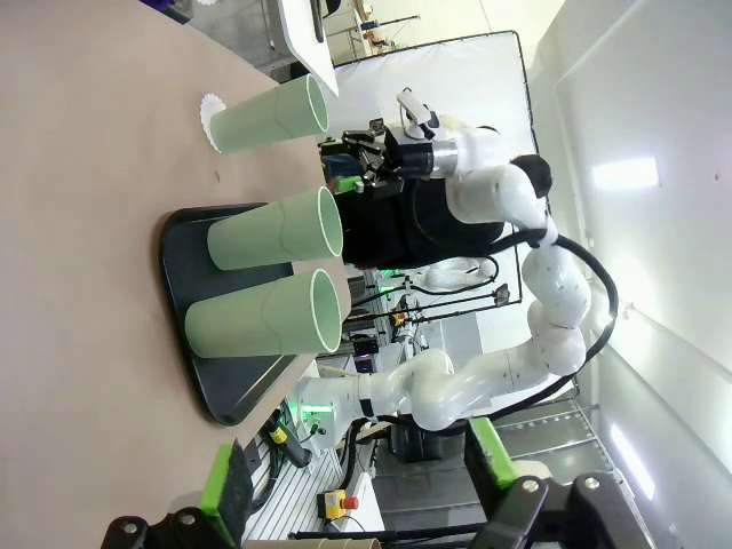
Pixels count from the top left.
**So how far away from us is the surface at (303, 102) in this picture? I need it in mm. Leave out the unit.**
506

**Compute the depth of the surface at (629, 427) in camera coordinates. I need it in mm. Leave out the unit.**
2956

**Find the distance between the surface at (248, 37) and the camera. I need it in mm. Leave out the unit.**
1907

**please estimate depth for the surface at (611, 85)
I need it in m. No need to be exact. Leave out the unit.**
2.54

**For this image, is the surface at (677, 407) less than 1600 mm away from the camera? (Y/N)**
N.

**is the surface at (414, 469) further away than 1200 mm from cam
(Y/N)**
Y.

